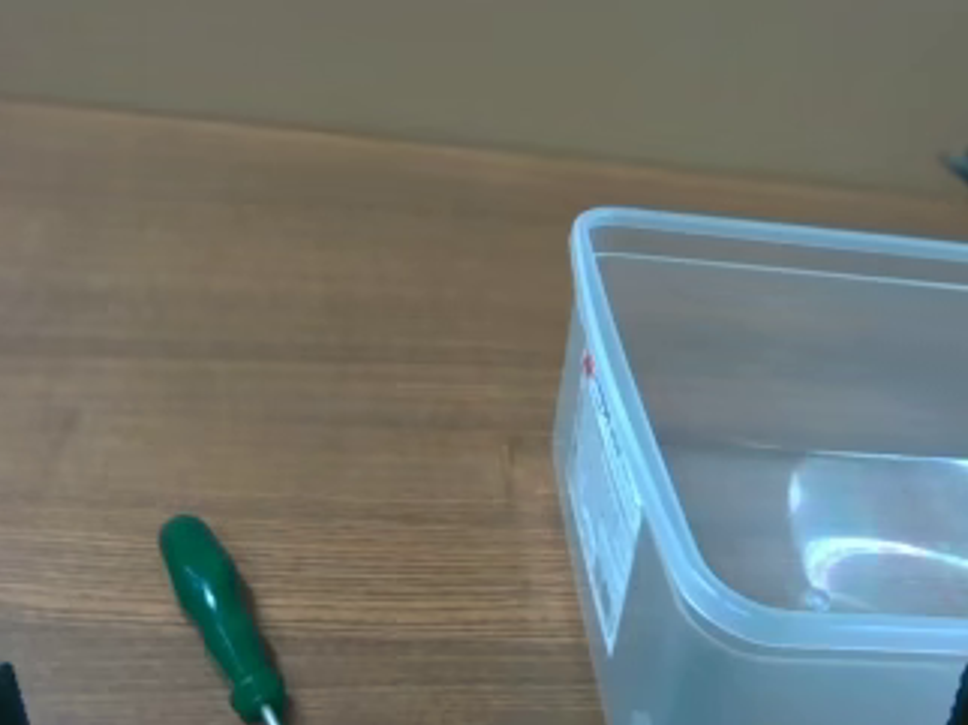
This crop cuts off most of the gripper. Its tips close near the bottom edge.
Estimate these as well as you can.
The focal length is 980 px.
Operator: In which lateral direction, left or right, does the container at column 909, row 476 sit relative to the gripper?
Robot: right
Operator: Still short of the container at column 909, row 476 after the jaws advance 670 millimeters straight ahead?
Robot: no
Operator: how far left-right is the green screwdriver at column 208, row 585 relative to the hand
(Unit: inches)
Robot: left by 3.3 inches
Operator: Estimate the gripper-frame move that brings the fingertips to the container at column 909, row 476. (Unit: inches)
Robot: right by 6.7 inches, down by 5.7 inches and forward by 10.6 inches
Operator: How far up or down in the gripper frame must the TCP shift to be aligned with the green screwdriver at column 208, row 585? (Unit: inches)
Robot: down by 4.4 inches
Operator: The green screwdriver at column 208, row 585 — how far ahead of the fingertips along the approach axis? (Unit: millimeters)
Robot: 158 millimeters
